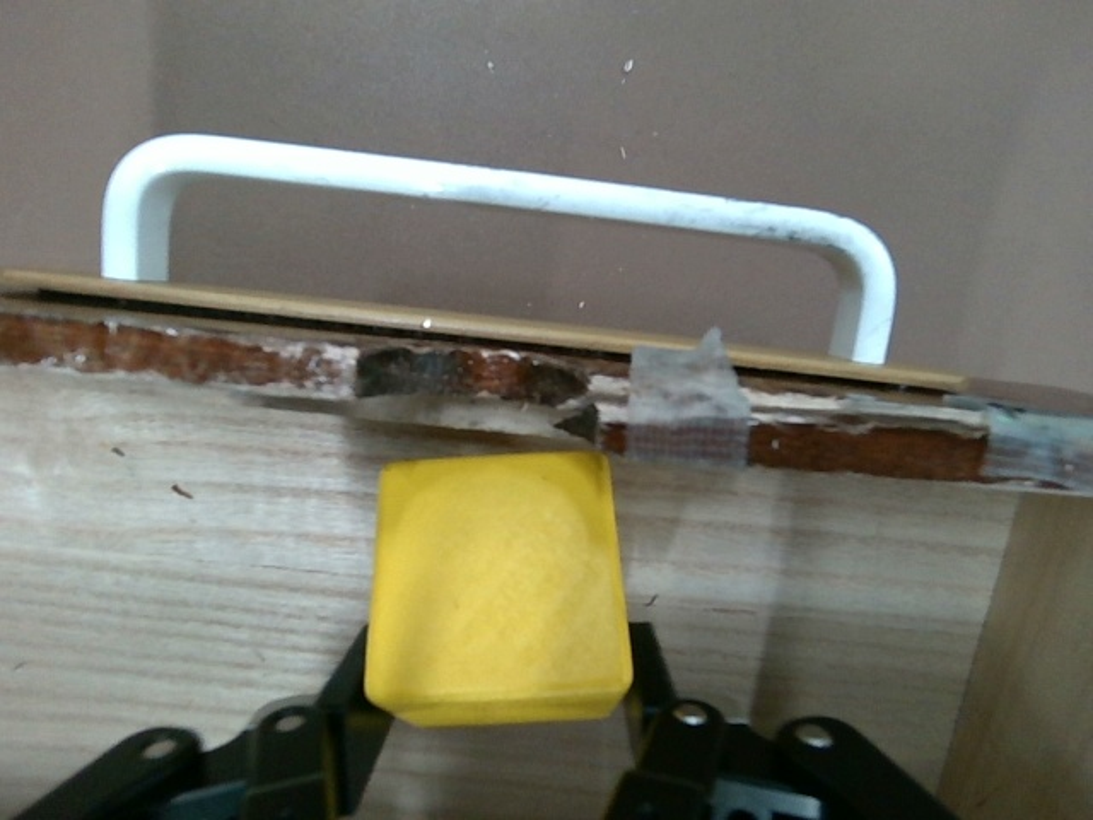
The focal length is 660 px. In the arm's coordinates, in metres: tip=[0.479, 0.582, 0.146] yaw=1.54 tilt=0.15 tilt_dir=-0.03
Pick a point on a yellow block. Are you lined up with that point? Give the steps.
Yellow block: at (499, 605)
Spot straight below the gripper: (507, 653)
Error right in the picture ≈ 0.001 m
Error up in the picture ≈ 0.029 m
Picture right, in the arm's axes = (cos(yaw), sin(yaw)) = (cos(1.54), sin(1.54)) = (0.031, 1.000)
Picture up, in the arm's axes = (-sin(yaw), cos(yaw)) = (-1.000, 0.031)
Move = error right × picture right + error up × picture up = 0.001 × (0.031, 1.000) + 0.029 × (-1.000, 0.031) = (-0.029, 0.002) m
Target = tip + move = (0.479, 0.582) + (-0.029, 0.002) = (0.450, 0.584) m
Length of the move = √((-0.029)² + 0.002²) = 0.029 m
Lined up (within 0.02 m)? 0.029 ≥ 0.02, so no
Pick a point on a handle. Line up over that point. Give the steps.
Handle: at (146, 183)
Spot straight below the gripper: (507, 653)
Error right in the picture ≈ -0.067 m
Error up in the picture ≈ 0.111 m
Picture right, in the arm's axes = (cos(yaw), sin(yaw)) = (cos(1.54), sin(1.54)) = (0.031, 1.000)
Picture up, in the arm's axes = (-sin(yaw), cos(yaw)) = (-1.000, 0.031)
Move = error right × picture right + error up × picture up = -0.067 × (0.031, 1.000) + 0.111 × (-1.000, 0.031) = (-0.113, -0.064) m
Target = tip + move = (0.479, 0.582) + (-0.113, -0.064) = (0.366, 0.518) m
Length of the move = √((-0.113)² + (-0.064)²) = 0.130 m
Already lined up (within 0.02 m)? 0.130 ≥ 0.02, so no
